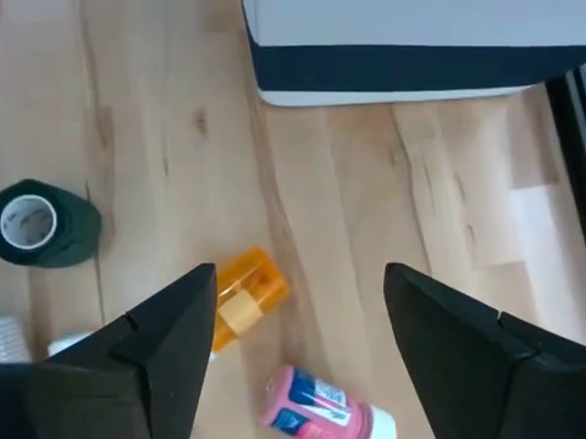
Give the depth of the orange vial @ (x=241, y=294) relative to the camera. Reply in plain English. The distance from the camera to the orange vial @ (x=241, y=294) is 23.7 centimeters.
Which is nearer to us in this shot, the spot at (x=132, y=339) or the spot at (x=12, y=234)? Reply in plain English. Between the spot at (x=132, y=339) and the spot at (x=12, y=234), the lens is nearest to the spot at (x=132, y=339).
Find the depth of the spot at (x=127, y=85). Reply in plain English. In this image, the depth of the spot at (x=127, y=85) is roughly 27.8 centimeters.
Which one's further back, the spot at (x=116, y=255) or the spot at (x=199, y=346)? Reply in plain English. Out of the spot at (x=116, y=255) and the spot at (x=199, y=346), the one further from the camera is the spot at (x=116, y=255).
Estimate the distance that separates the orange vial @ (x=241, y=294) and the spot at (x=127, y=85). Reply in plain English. The distance from the orange vial @ (x=241, y=294) to the spot at (x=127, y=85) is 17.1 centimeters.
